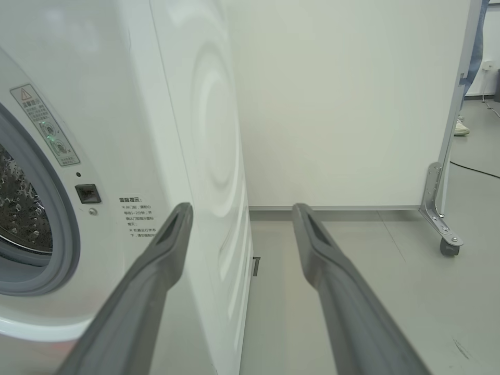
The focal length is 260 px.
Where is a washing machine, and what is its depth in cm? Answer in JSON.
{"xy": [69, 124], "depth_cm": 19.7}
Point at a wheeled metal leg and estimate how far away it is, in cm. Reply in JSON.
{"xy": [451, 242], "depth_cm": 67.6}
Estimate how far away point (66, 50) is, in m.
0.173
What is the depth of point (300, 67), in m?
0.684
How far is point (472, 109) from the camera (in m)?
1.977
